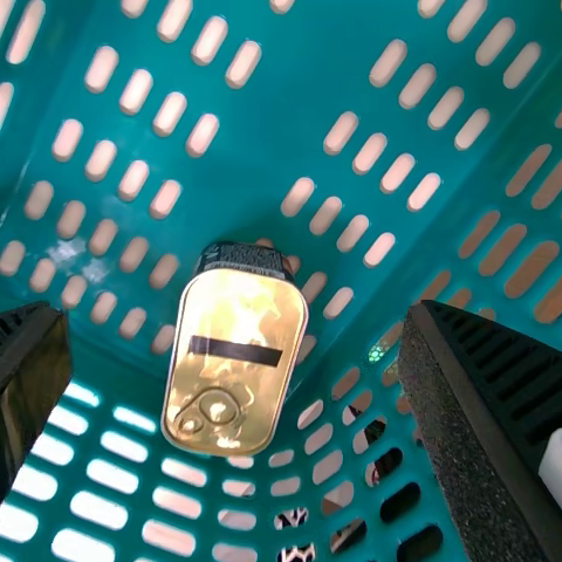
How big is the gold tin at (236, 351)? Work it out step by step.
Actual size ~ 10.7 cm
Edges: (220, 456), (254, 244)
Apparent size = sqrt((254 - 220)**2 + (456 - 244)**2) = 215 px
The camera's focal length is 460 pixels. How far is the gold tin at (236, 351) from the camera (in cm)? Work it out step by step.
Distance from the camera = focal length * actual size / apparent size = 460 * 10.7 / 215 = 22.9 cm
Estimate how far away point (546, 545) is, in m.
0.057
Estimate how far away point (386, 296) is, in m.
0.246
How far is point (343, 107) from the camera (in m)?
0.217
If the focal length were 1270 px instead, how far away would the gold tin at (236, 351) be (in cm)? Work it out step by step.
Distance from the camera = focal length * actual size / apparent size = 1270 * 10.7 / 215 = 63.2 cm
